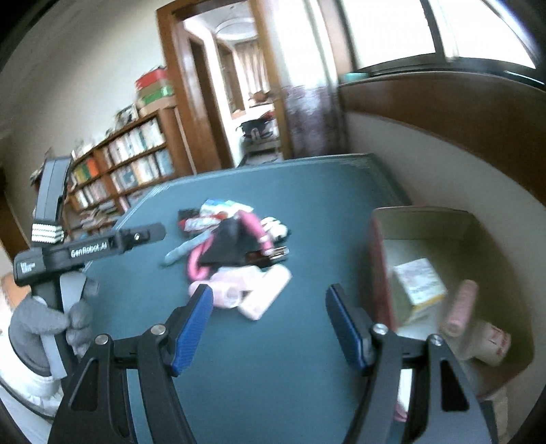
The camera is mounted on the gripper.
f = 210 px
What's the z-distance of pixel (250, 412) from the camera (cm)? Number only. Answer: 14.0
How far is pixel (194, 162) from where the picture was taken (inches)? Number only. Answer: 59.7
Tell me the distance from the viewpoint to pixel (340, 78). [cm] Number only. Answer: 62.7
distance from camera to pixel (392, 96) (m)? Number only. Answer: 0.325
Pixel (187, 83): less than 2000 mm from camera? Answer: Yes.
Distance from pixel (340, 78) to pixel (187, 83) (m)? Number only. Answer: 1.139
